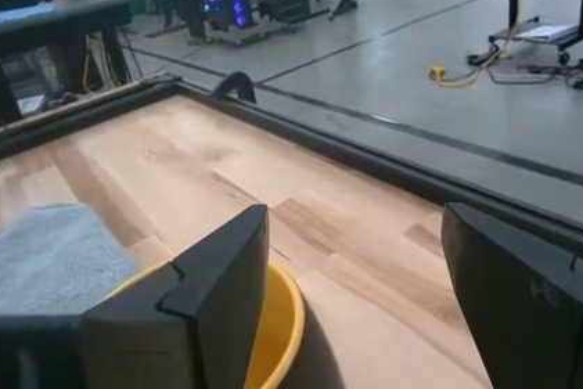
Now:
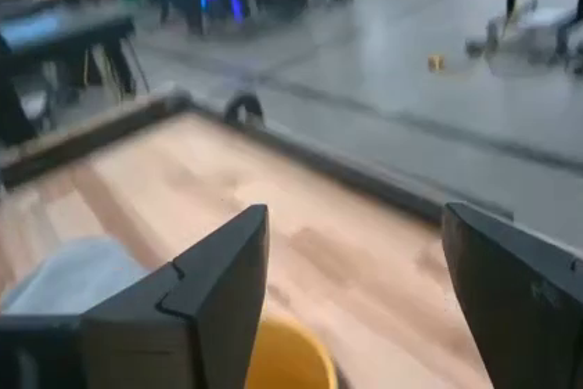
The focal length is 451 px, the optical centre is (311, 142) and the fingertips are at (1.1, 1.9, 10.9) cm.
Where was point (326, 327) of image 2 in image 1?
[307, 294]
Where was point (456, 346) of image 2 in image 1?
[447, 316]
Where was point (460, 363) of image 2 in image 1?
[450, 332]
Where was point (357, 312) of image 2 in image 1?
[342, 280]
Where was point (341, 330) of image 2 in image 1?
[323, 297]
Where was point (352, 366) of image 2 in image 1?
[335, 333]
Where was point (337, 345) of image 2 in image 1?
[319, 311]
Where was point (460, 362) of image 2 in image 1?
[450, 331]
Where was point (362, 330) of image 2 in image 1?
[345, 295]
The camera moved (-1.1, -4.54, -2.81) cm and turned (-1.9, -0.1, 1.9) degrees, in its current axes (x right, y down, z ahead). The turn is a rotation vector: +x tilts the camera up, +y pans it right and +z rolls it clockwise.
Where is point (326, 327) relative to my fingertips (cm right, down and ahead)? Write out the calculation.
Same point in image 1: (307, 294)
Lens distortion: small
Without the rotation = (307, 294) rotated by (1.9, 0.1, -1.9) degrees = (313, 278)
Shift in y = 278 − 327 = -49 px
Pixels from centre = 278 − 142 = 136 px
Depth = (focal length × move down − pixels from centre × move ahead) / shift = (451 × (-4.54) − 136 × (-2.81)) / (-49) = (-2047.54 − (-382.16)) / (-49) = -1665.38 / (-49) = 34.0 cm
Right of the camera = (x − centre x) × depth / focal length = (326 − 311) × 34.0 / 451 = 1.1 cm
Down from the camera = (y − centre y) × depth / focal length = (327 − 142) × 34.0 / 451 = 13.9 cm
Offset = (right, down, depth) − fingertips = (1.1, 13.9, 34.0) − (1.1, 1.9, 10.9) = (0.0, 12.0, 23.1) cm
Is that point where the fingertips would close? no
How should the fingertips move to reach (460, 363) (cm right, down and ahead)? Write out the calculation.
Same point in image 1: (450, 332)
Lens distortion: small
Without the rotation = (450, 332) rotated by (1.9, 0.1, -1.9) degrees = (455, 310)
Shift in y = 310 − 363 = -53 px
Pixels from centre = 310 − 142 = 168 px
Depth = (focal length × move down − pixels from centre × move ahead) / shift = (451 × (-4.54) − 168 × (-2.81)) / (-53) = (-2047.54 − (-472.08)) / (-53) = -1575.46 / (-53) = 29.7 cm
Right of the camera ≈ 9.9 cm
Down from the camera ≈ 14.8 cm
Offset = (right, down, depth) − fingertips = (9.9, 14.8, 29.7) − (1.1, 1.9, 10.9) = (8.8, 12.9, 18.8) cm
Is that point where the fingertips would close? no
